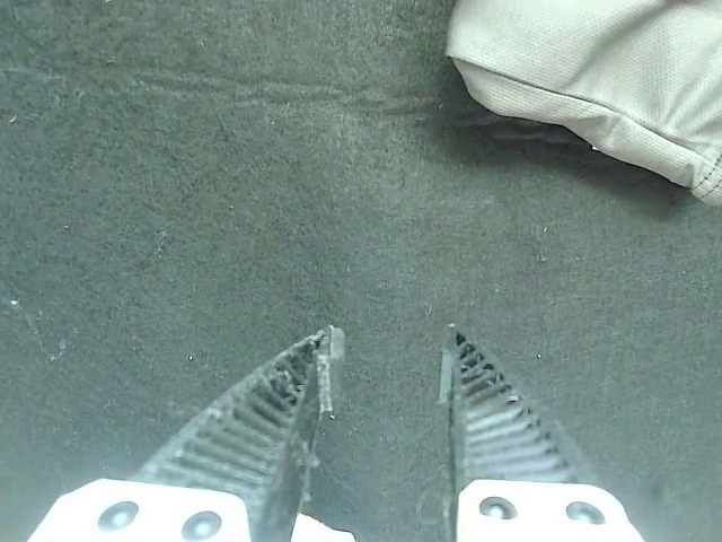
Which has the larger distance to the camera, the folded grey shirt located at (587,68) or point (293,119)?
point (293,119)
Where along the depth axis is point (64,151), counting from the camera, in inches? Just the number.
9.4
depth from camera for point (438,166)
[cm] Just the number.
24.4
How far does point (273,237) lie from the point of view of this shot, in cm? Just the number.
24.6
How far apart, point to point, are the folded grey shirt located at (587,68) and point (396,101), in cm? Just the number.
8.1
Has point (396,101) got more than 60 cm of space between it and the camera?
Nope
